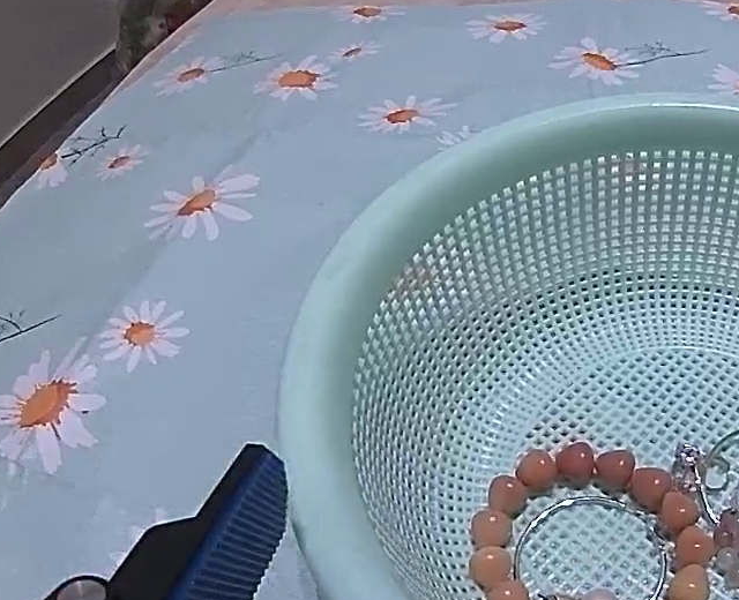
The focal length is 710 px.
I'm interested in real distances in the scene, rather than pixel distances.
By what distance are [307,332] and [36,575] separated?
5.60 inches

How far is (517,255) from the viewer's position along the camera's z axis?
0.773 feet

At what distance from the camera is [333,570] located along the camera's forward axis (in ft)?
0.426

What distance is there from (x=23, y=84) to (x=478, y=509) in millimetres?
1771

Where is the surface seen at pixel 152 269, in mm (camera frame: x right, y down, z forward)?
(-105, -14, 331)

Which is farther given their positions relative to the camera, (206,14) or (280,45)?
(206,14)

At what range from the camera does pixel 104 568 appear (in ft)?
0.705

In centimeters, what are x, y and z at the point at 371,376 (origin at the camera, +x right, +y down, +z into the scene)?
(0.0, 2.0, 18.9)

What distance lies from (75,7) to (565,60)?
5.629 feet

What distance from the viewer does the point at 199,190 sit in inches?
14.90

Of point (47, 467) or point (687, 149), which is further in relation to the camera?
point (47, 467)

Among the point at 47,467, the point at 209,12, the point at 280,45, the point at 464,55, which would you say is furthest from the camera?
the point at 209,12

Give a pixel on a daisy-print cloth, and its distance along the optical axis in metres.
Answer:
[58, 233], 0.380 metres

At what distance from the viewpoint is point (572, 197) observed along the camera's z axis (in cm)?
23.0

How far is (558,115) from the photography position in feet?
0.713

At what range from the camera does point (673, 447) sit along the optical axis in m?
0.210

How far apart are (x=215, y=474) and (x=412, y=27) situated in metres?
0.397

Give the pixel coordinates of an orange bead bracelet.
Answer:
(589, 562)

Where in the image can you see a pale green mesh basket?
(404,256)

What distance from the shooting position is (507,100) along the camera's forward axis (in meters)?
0.397
